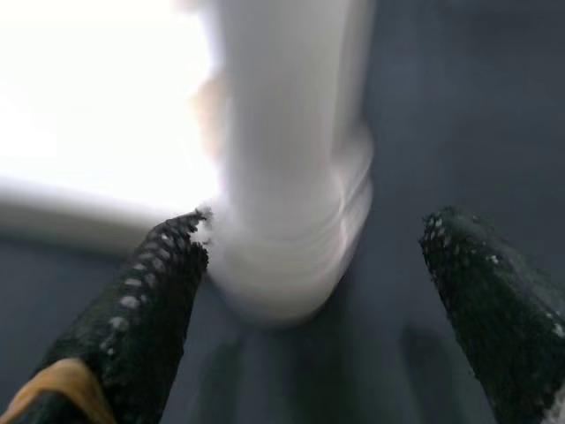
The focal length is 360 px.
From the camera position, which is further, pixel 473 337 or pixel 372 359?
pixel 372 359

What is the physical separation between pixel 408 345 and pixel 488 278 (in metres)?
0.09

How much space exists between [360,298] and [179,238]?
9.3 cm

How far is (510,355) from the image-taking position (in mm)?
65

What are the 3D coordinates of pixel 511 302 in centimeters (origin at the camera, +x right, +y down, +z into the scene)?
(4.1, 1.7, 6.4)

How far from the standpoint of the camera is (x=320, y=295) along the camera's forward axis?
0.13 metres

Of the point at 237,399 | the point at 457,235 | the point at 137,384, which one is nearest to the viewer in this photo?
the point at 137,384

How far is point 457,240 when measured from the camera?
0.08 meters

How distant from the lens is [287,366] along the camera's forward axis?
14.3 cm

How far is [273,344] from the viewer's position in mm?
146

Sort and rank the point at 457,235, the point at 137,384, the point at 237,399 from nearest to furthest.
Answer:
the point at 137,384, the point at 457,235, the point at 237,399

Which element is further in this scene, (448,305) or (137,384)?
(448,305)

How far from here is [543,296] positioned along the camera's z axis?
6.1 centimetres

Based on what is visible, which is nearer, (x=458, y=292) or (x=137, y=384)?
(x=137, y=384)

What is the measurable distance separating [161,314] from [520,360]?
6.5 centimetres

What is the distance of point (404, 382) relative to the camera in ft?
0.46

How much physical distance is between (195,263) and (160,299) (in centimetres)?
2.1

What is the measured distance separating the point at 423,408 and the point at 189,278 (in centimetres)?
10.6

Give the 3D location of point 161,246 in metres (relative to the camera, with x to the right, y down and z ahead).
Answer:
(-0.026, 0.008, 0.078)

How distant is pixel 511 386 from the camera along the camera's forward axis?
6.5 cm

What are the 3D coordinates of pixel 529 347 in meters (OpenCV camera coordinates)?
(0.041, 0.023, 0.060)

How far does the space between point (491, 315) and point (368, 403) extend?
86 mm

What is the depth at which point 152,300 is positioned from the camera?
6.6cm
